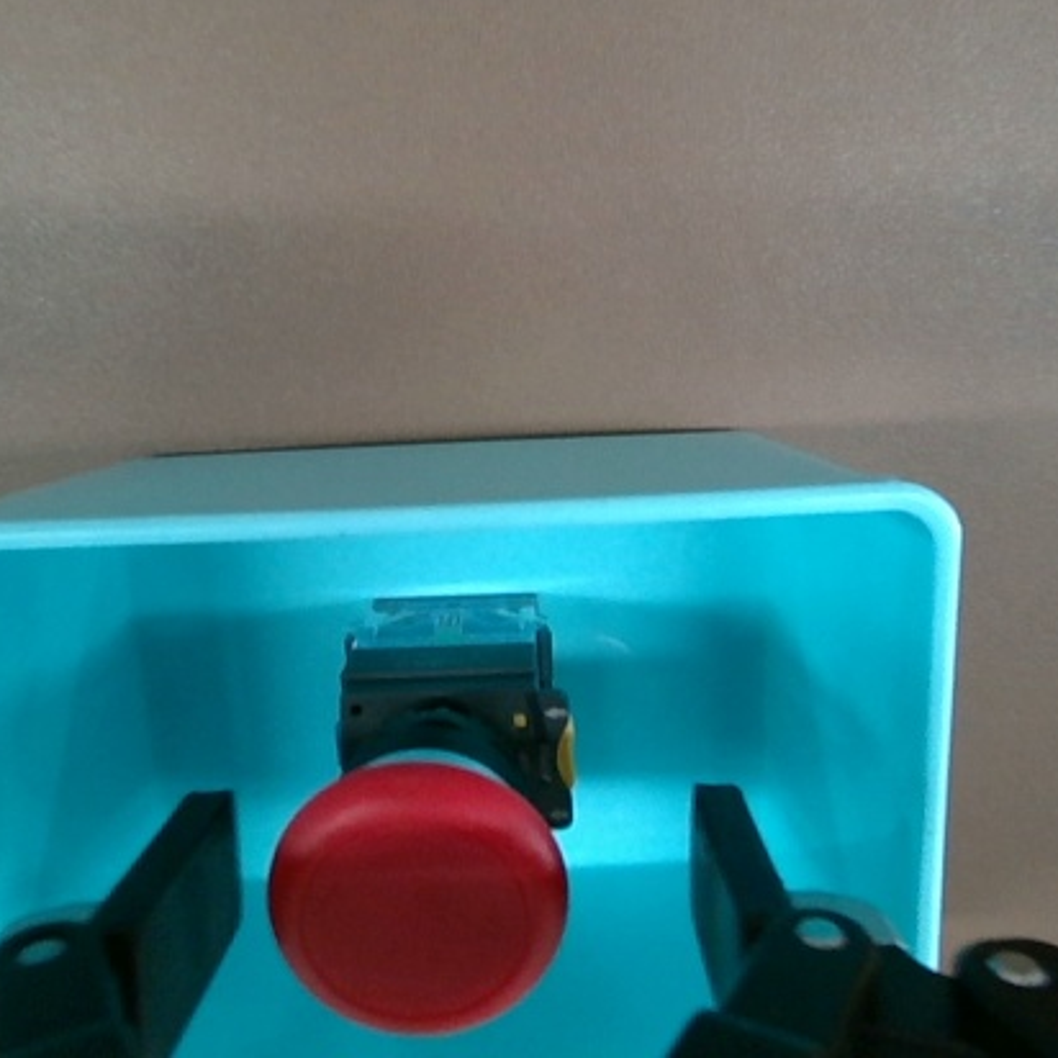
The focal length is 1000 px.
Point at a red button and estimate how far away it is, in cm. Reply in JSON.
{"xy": [414, 876], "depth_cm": 12.2}
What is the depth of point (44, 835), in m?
0.167
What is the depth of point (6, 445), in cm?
19.3
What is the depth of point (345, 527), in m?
0.123
